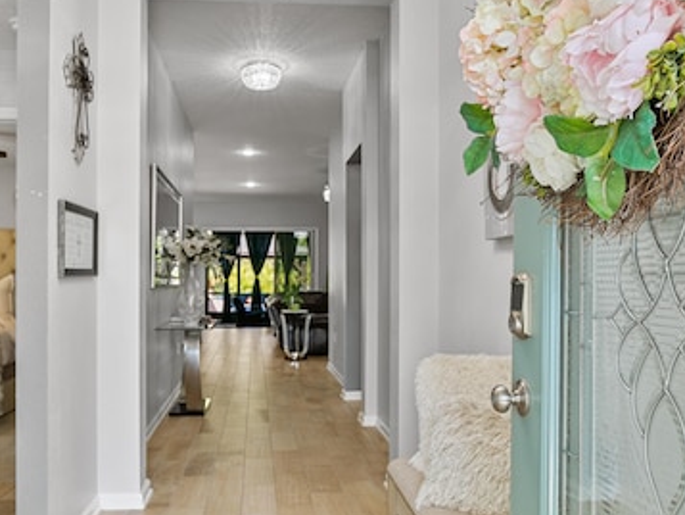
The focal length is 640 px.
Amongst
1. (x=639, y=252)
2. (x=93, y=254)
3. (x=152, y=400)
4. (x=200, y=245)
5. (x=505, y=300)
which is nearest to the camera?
(x=639, y=252)

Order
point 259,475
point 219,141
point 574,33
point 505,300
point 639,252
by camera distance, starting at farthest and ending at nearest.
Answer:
point 219,141 > point 259,475 > point 505,300 > point 639,252 > point 574,33

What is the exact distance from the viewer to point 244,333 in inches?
487

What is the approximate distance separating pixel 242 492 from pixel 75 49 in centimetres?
224

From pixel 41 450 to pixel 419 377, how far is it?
140cm

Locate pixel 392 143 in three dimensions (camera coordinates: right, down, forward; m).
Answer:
(0.26, -0.60, 3.40)

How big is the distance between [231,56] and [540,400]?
432 cm

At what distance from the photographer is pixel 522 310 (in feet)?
4.02

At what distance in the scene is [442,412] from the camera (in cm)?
190

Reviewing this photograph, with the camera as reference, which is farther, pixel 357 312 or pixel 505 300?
pixel 357 312

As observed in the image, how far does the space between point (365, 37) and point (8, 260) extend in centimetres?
443

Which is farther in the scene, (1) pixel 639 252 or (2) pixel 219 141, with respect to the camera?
(2) pixel 219 141

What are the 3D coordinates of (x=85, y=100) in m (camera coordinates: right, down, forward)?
(-1.13, -0.68, 2.76)

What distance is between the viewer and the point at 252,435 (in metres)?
4.42

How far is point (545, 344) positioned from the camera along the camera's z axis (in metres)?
1.16

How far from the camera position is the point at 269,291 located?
1407 cm

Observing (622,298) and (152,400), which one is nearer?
(622,298)

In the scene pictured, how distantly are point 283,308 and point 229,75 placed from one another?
4756mm

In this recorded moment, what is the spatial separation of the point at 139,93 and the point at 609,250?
8.51 feet

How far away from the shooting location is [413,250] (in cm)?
324

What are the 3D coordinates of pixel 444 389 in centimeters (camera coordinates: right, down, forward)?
(30, 40, 196)

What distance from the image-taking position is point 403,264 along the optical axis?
10.6 feet

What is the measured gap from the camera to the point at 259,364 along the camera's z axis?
7.92 meters
